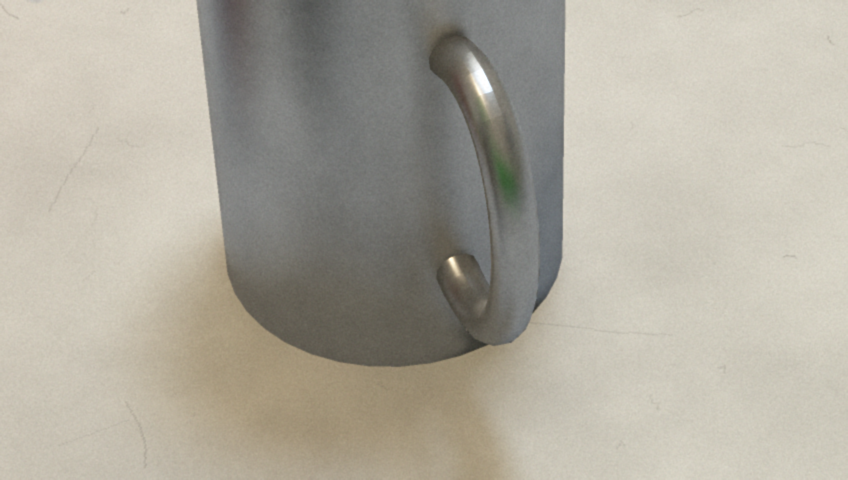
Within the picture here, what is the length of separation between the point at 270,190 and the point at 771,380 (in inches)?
4.74

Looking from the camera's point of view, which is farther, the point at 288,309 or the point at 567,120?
the point at 567,120

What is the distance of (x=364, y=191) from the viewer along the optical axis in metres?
0.534

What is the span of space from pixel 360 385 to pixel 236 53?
87 millimetres

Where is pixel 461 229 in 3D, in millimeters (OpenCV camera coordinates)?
(8, -2, 546)

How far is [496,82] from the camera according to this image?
1.634 feet

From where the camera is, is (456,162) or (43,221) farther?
(43,221)

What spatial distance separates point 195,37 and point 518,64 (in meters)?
0.157

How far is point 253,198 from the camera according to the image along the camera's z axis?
552 millimetres

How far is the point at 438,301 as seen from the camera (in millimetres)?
559

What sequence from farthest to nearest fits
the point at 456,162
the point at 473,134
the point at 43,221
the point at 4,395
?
the point at 43,221 > the point at 4,395 > the point at 456,162 > the point at 473,134

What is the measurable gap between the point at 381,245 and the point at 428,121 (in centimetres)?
3.6

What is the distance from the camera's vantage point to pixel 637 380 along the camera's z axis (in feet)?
1.855

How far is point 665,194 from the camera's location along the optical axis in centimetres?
61.1

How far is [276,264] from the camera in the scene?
0.561 meters

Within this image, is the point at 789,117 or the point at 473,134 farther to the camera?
the point at 789,117

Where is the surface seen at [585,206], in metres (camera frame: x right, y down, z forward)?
(0.039, -0.008, 0.608)

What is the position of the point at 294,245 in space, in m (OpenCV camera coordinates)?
(-0.028, 0.001, 0.553)

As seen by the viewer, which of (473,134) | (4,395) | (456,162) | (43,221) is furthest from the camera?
(43,221)

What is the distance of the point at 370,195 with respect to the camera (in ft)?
1.756

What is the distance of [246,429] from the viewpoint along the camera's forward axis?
1.831 feet

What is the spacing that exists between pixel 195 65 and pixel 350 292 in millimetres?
120

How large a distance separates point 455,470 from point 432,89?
0.087m
